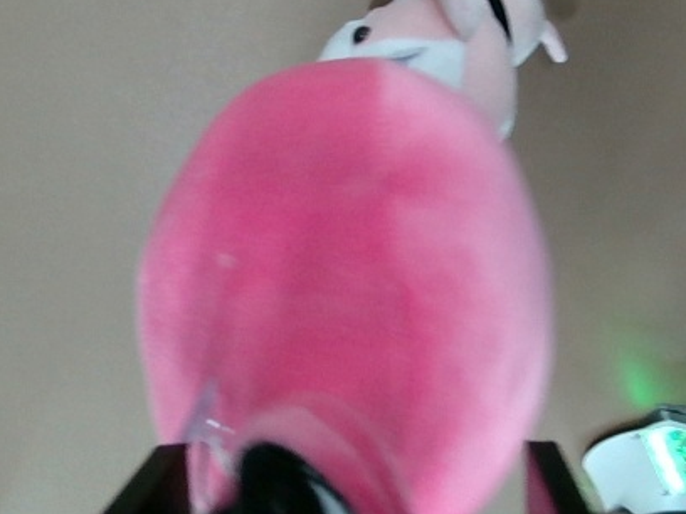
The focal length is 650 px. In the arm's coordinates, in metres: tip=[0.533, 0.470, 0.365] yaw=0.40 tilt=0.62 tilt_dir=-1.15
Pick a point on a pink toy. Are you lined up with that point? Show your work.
Pink toy: pixel (347, 330)
Where the gripper would land if lowered straight down: (366, 35)
Gap right in the picture: about -0.001 m
Gap up in the picture: about 0.035 m (as if seen from straight overhead; perspective puts the point's pixel below the landing spot)
Picture right, in the arm's axes = (cos(yaw), sin(yaw)) = (cos(0.40), sin(0.40)) = (0.921, 0.389)
Picture up, in the arm's axes = (-sin(yaw), cos(yaw)) = (-0.389, 0.921)
Move = gap right * picture right + gap up * picture up = -0.001 * (0.921, 0.389) + 0.035 * (-0.389, 0.921) = (-0.015, 0.032) m
Goal = tip + move = (0.533, 0.470) + (-0.015, 0.032) = (0.518, 0.502) m
Distance to move = sqrt((-0.015)^2 + 0.032^2) = 0.035 m
Lined up (within 0.02 m)? 0.035 >= 0.02, so no
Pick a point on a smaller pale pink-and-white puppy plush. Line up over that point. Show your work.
Smaller pale pink-and-white puppy plush: pixel (461, 22)
Where the gripper would land if lowered straight down: (366, 35)
Gap right in the picture: about 0.048 m
Gap up in the picture: about 0.007 m
Picture right, in the arm's axes = (cos(yaw), sin(yaw)) = (cos(0.40), sin(0.40)) = (0.921, 0.389)
Picture up, in the arm's axes = (-sin(yaw), cos(yaw)) = (-0.389, 0.921)
Move = gap right * picture right + gap up * picture up = 0.048 * (0.921, 0.389) + 0.007 * (-0.389, 0.921) = (0.041, 0.025) m
Goal = tip + move = (0.533, 0.470) + (0.041, 0.025) = (0.574, 0.495) m
Distance to move = sqrt(0.041^2 + 0.025^2) = 0.048 m
Lined up before moving (within 0.02 m)? 0.048 >= 0.02, so no
